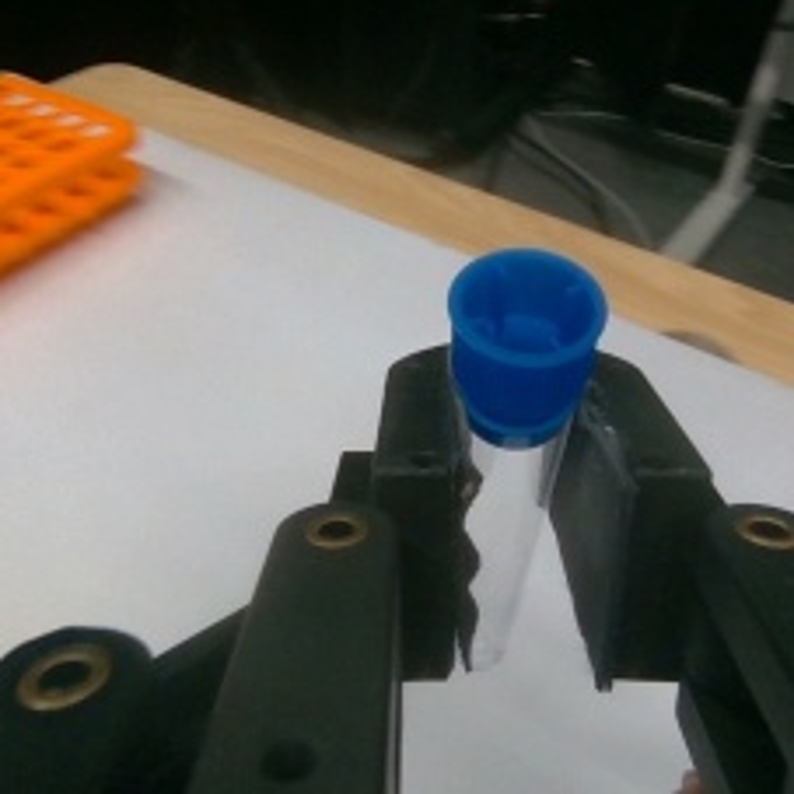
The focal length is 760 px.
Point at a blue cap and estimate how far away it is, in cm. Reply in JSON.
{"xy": [529, 309], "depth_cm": 8.2}
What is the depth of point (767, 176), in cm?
178.5
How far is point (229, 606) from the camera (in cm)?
27.2
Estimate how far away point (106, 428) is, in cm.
33.0
